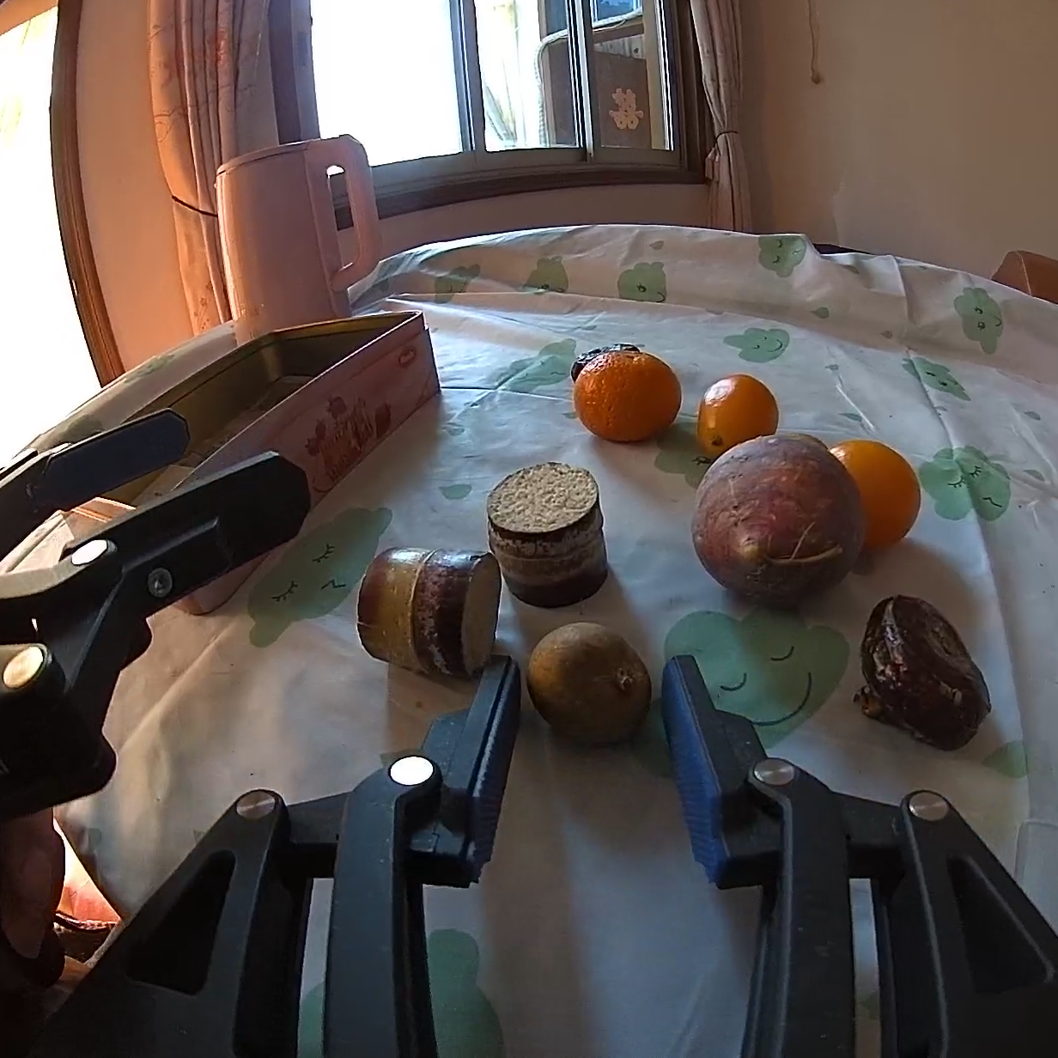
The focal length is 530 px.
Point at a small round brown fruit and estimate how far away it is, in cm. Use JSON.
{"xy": [590, 685], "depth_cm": 10.7}
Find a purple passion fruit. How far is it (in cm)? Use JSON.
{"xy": [779, 522], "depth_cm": 12.2}
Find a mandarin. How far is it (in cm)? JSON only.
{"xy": [626, 395], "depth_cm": 21.2}
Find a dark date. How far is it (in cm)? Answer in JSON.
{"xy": [921, 685], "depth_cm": 9.4}
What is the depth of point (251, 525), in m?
0.086
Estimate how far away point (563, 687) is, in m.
0.108
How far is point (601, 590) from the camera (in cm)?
15.9
